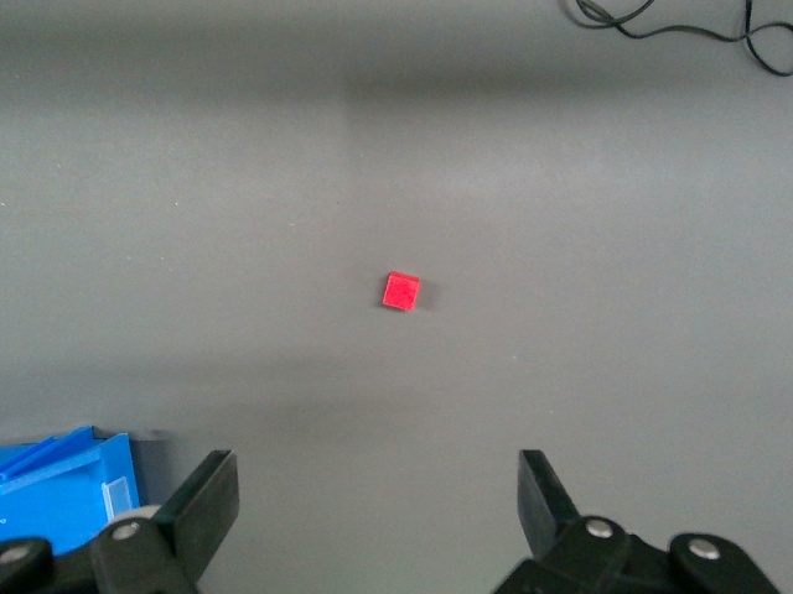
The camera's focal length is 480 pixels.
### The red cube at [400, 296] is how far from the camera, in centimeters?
58.6 centimeters

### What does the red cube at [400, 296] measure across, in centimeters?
3.9 centimeters

